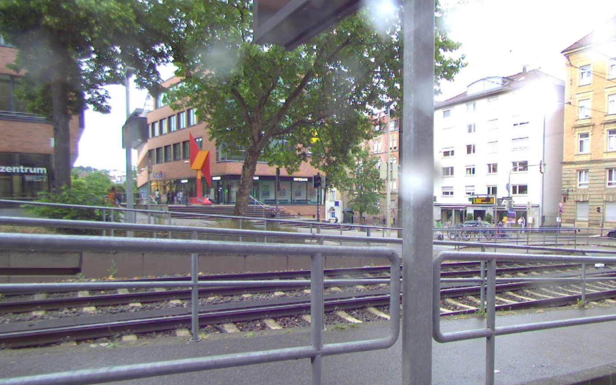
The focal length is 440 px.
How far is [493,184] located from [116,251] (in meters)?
58.6

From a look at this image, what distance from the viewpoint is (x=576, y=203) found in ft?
154

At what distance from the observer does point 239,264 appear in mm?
11161

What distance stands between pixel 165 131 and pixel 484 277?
48.8 meters

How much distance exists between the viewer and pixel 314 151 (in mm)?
27044

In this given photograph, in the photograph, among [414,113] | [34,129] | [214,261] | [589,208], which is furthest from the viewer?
[589,208]

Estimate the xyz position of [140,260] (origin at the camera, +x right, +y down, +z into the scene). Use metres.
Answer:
(-3.71, 1.48, 10.03)

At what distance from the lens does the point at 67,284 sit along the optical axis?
8.46 m

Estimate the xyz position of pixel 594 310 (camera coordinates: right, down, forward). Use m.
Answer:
(4.30, 1.70, 6.19)

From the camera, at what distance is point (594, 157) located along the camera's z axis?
44.9 meters

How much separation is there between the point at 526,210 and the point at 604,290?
47.4m

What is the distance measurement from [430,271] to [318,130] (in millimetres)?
15056

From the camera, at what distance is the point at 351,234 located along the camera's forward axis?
439 centimetres

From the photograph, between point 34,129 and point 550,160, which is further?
point 550,160

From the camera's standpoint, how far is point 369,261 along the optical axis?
12.7 meters

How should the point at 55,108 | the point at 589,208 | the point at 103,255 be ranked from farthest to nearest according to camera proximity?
the point at 589,208
the point at 55,108
the point at 103,255

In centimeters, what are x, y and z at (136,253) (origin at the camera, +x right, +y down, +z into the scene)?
(-381, 132, 1009)

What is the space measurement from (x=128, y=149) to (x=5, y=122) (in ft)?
51.9

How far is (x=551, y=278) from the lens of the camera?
10.7 m

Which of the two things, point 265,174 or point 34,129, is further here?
point 265,174

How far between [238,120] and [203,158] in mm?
14645

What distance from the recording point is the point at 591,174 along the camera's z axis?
45.2 m

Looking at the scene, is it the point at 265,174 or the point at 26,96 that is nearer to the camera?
the point at 26,96
